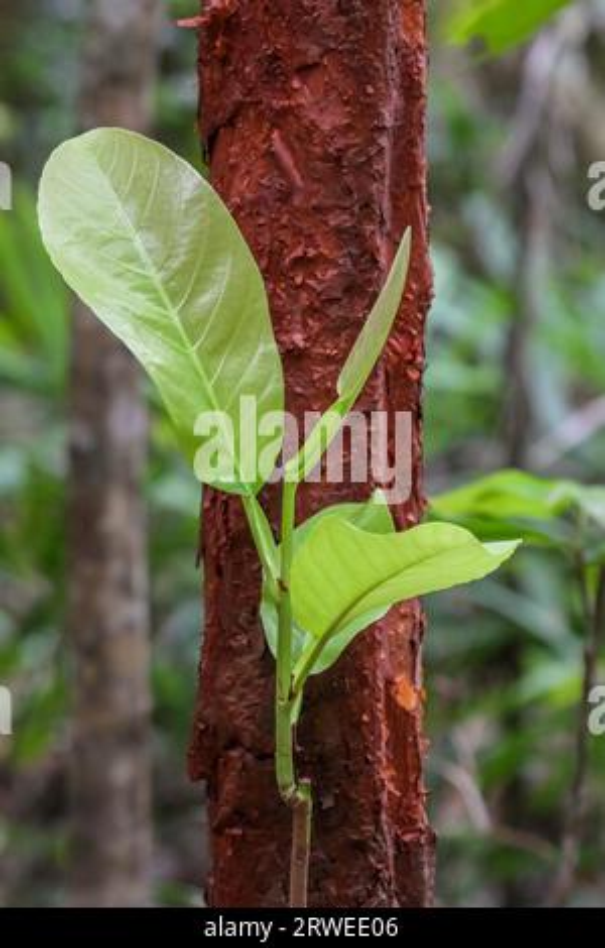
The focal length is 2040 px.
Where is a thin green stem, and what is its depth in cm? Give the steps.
Position in the image: (291, 715)
Endpoints: (287, 481), (299, 904)
Size in the image = √((299 - 287)² + (904 - 481)²) = 423 px
Actual size ≈ 16.5 cm
Depth = focal length × actual size / size in the image = 2040 × 16.5 / 423 = 79.6 cm
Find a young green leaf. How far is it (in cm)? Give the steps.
Position in the image: (172, 291)
Endpoints: (87, 134), (269, 472)
Size in the image = √((269 - 87)² + (472 - 134)²) = 384 px
Actual size ≈ 15.1 cm
Depth = focal length × actual size / size in the image = 2040 × 15.1 / 384 = 80.2 cm
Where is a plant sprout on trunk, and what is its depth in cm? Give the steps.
Position in the image: (208, 396)
Endpoints: (105, 130), (305, 898)
Size in the image = √((305 - 105)² + (898 - 130)²) = 794 px
Actual size ≈ 30.9 cm
Depth = focal length × actual size / size in the image = 2040 × 30.9 / 794 = 79.4 cm
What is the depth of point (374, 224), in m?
0.868
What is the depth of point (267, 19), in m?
0.878
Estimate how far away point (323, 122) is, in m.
0.870
